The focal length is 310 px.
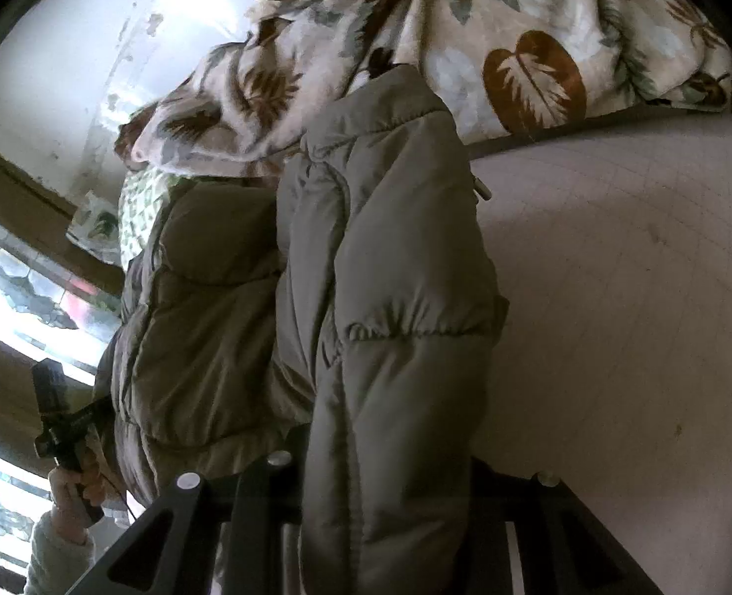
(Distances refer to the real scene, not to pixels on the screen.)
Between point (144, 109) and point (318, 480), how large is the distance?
32.71 inches

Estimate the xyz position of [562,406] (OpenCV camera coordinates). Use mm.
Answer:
(136, 73, 168)

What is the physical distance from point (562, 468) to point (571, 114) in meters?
0.324

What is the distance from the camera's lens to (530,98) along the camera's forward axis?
23.2 centimetres

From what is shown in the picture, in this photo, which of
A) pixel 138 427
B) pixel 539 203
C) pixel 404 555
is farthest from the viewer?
pixel 539 203

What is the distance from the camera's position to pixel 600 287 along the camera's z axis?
0.604ft

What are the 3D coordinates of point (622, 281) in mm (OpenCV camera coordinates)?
(199, -17, 173)

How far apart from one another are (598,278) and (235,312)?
25.4cm

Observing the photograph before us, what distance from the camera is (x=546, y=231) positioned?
234 millimetres

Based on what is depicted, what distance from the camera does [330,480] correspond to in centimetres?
6.2

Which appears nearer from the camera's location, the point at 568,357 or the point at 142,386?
the point at 142,386

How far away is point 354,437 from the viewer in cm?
6.7

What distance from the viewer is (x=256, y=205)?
0.595 feet

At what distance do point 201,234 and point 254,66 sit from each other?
0.343 metres

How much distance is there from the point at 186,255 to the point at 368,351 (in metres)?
0.142

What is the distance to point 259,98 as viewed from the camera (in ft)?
1.105

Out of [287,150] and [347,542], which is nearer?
[347,542]

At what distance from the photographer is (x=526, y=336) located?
0.208 m

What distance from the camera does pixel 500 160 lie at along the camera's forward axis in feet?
0.990

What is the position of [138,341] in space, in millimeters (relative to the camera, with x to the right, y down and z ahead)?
(-126, 22, 133)

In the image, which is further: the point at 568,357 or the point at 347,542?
the point at 568,357

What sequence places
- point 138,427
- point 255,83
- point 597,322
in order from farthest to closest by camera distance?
point 255,83, point 597,322, point 138,427

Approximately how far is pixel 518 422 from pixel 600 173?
253 mm
